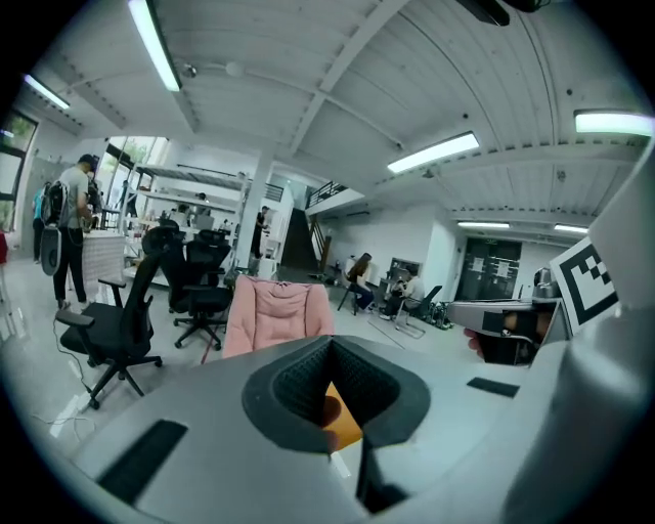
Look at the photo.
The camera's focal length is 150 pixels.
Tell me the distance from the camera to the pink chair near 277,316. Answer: 0.94 m
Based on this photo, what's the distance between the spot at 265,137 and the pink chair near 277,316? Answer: 2.95 m
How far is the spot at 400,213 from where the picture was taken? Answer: 4.03 m
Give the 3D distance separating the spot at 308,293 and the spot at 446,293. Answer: 4.93 m
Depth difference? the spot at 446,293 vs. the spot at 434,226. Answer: 0.92 m
